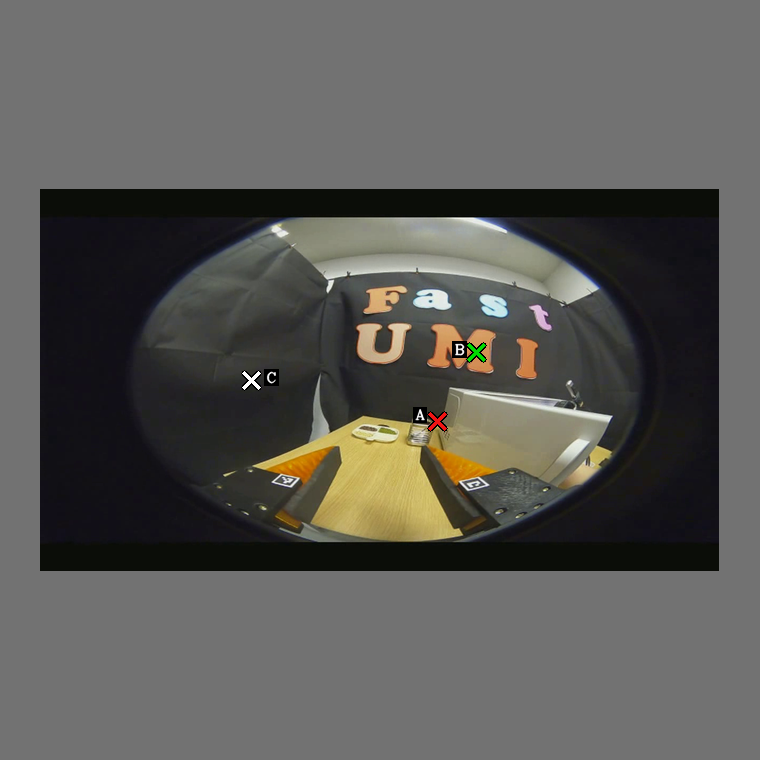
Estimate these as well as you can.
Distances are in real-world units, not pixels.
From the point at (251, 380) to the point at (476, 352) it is 111.5 centimetres.
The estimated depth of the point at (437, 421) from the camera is 48.2 centimetres.
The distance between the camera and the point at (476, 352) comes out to 77.6 centimetres.
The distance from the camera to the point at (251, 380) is 61.5 centimetres.
